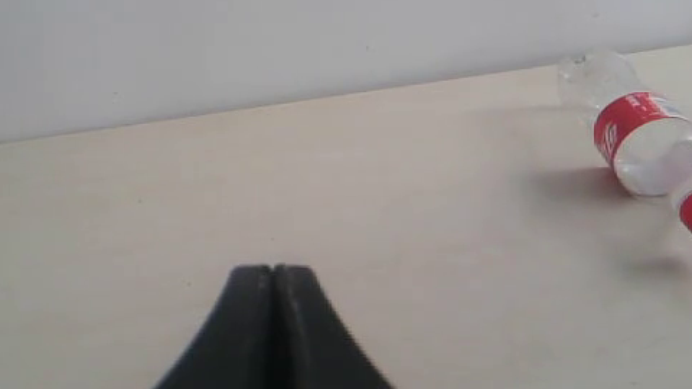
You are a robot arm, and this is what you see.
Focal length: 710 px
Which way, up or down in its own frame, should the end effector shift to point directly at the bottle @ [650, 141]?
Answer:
In the gripper's frame, the vertical direction toward the bottle @ [650, 141] is down.
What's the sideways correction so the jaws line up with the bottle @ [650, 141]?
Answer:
The left-right offset of the bottle @ [650, 141] with respect to the end effector is 25.4cm to the right.
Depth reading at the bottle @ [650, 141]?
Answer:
The bottle @ [650, 141] lies at roughly 48.2cm from the camera.
